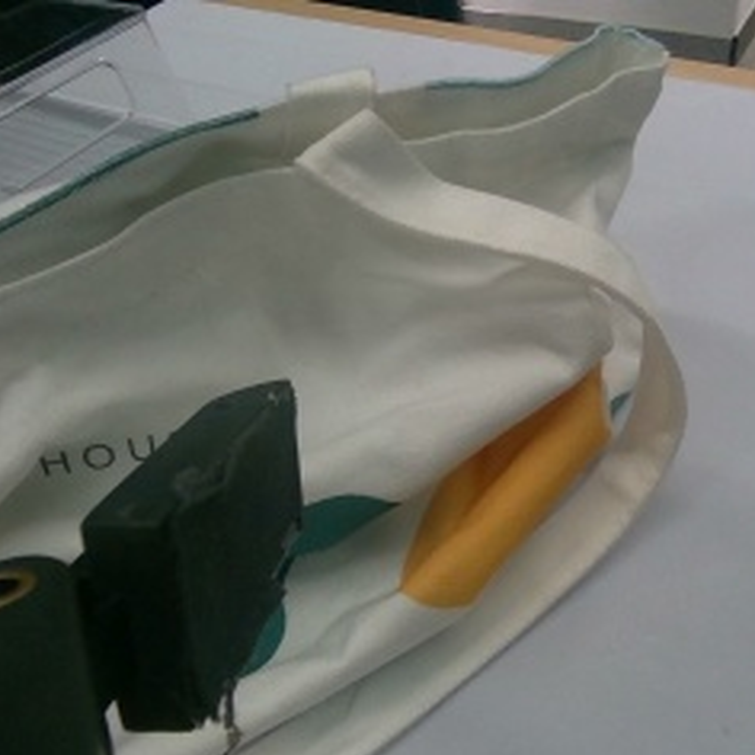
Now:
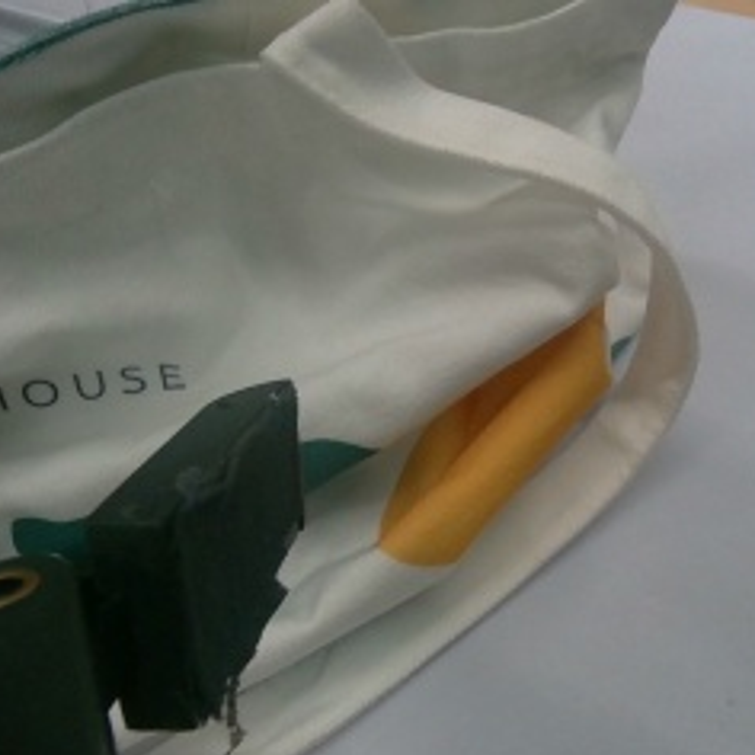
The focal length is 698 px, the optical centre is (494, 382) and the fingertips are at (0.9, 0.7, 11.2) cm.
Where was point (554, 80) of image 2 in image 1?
[551, 165]
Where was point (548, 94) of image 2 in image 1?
[546, 177]
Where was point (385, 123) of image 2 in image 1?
[401, 216]
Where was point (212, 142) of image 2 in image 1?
[256, 234]
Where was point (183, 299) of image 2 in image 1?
[224, 370]
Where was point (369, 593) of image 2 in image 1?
[393, 633]
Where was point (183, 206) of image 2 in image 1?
[225, 289]
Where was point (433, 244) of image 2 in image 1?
[445, 318]
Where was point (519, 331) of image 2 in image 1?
[524, 393]
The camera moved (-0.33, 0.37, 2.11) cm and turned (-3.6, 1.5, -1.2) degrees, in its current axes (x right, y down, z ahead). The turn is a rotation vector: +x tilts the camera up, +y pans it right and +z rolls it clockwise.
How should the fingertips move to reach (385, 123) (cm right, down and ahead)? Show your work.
Match in image 1: (401, 216)
Lens distortion: small
With the camera's turn undone = (401, 216) rotated by (3.6, -1.5, 1.2) degrees = (385, 166)
Shift in y = 166 - 123 = 43 px
Pixels from centre = 166 - 382 = -216 px
Depth = (focal length × move down - pixels from centre × move ahead) / shift = (698 × 0.37 - (-216) × 2.11) / 43 = (258.26 - (-455.76)) / 43 = 714.02 / 43 = 16.6 cm
Right of the camera = (x - centre x) × depth / focal length = (385 - 494) × 16.6 / 698 = -2.6 cm
Down from the camera = (y - centre y) × depth / focal length = (123 - 382) × 16.6 / 698 = -6.2 cm
From the fingertips = (right, down, depth) - fingertips = (-2.6, -6.2, 16.6) - (0.9, 0.7, 11.2) = (-3.5, -6.9, 5.4) cm
Between the fingers? no
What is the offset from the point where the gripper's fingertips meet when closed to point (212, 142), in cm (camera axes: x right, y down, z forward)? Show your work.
Match in image 1: (256, 234)
Lens distortion: small
With the camera's turn undone = (256, 234) rotated by (3.6, -1.5, 1.2) degrees = (235, 181)
Shift in y = 181 - 142 = 39 px
Pixels from centre = 181 - 382 = -201 px
Depth = (focal length × move down - pixels from centre × move ahead) / shift = (698 × 0.37 - (-201) × 2.11) / 39 = (258.26 - (-424.11)) / 39 = 682.37 / 39 = 17.5 cm
Right of the camera = (x - centre x) × depth / focal length = (212 - 494) × 17.5 / 698 = -7.1 cm
Down from the camera = (y - centre y) × depth / focal length = (142 - 382) × 17.5 / 698 = -6.0 cm
From the fingertips = (right, down, depth) - fingertips = (-7.1, -6.0, 17.5) - (0.9, 0.7, 11.2) = (-8.0, -6.7, 6.3) cm
Between the fingers? no
